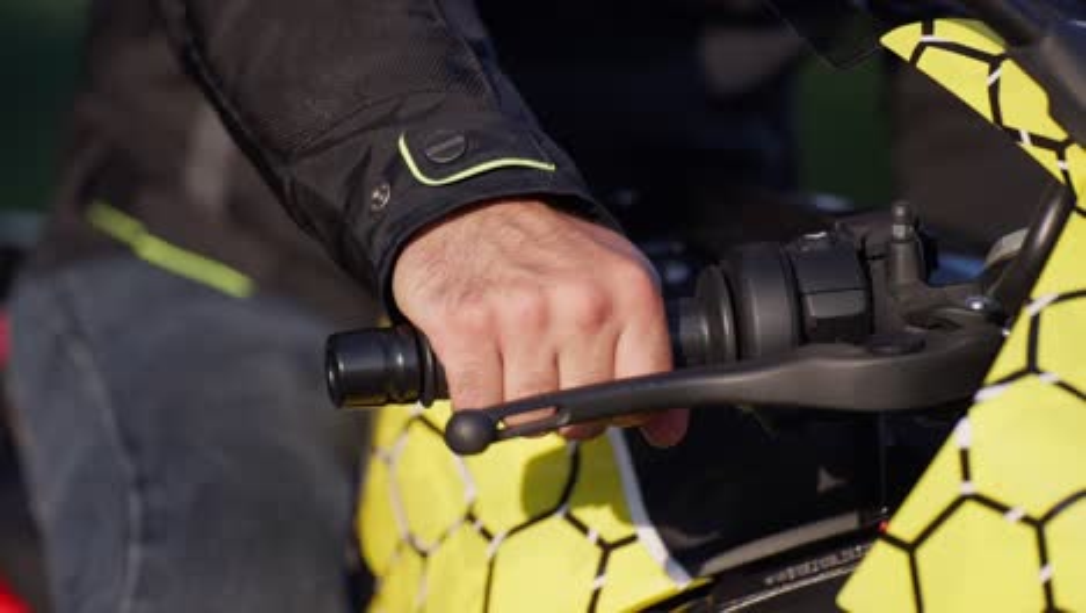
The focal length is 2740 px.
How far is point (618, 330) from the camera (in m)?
0.89
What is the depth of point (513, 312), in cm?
88.5
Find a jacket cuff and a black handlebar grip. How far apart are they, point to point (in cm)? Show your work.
Jacket cuff: at (449, 184), depth ≈ 92.9 cm
Black handlebar grip: at (423, 374), depth ≈ 89.1 cm
Gap across the image ≈ 6.4 cm
Depth gap = 92.9 − 89.1 = 3.8 cm
Distance = √(gap across the image² + depth gap²) = √(6.4² + 3.8²) = 7.4 cm
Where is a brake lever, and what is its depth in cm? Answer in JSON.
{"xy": [762, 384], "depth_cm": 84.5}
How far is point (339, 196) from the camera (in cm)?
97.8
